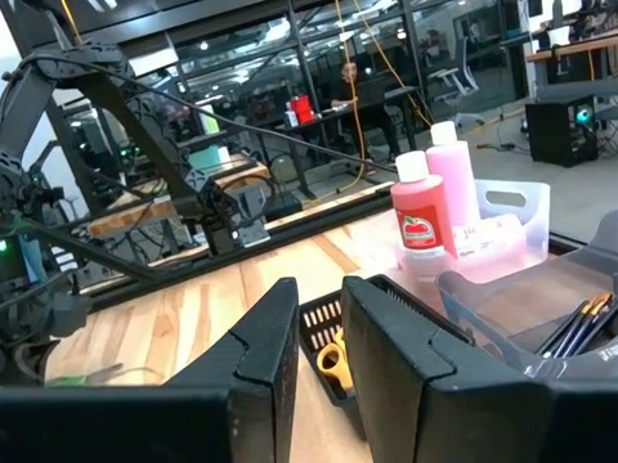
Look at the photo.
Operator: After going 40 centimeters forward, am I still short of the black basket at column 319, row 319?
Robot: nope
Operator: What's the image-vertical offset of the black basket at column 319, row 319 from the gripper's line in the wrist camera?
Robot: 17.5 centimeters down
